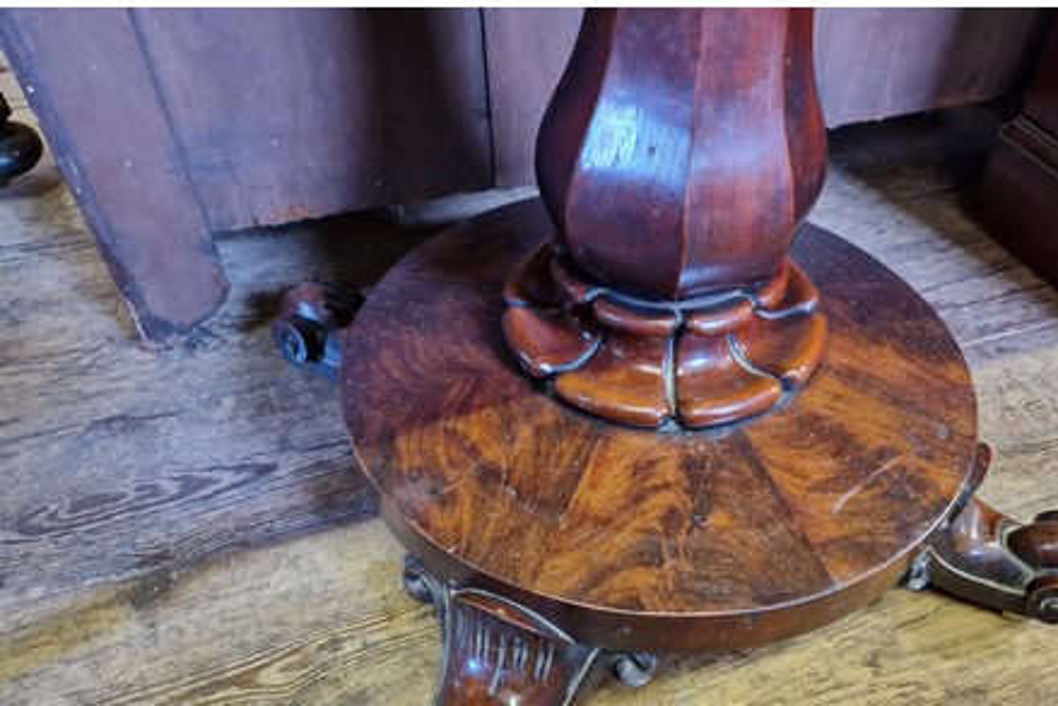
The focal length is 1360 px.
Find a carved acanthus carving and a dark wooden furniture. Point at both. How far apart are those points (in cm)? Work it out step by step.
Carved acanthus carving: at (663, 343), depth ≈ 99.3 cm
Dark wooden furniture: at (656, 415), depth ≈ 97.6 cm
Gap in the image plane ≈ 5.4 cm
Depth gap = 99.3 - 97.6 = 1.7 cm
Distance = √(gap in the image plane² + depth gap²) = √(5.4² + 1.7²) = 5.7 cm
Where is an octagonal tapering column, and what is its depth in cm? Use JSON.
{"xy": [678, 218], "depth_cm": 91.2}
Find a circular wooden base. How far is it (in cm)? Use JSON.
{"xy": [671, 485], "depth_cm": 95.2}
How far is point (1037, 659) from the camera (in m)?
1.117
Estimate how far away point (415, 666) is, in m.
1.083
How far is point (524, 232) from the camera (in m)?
1.192
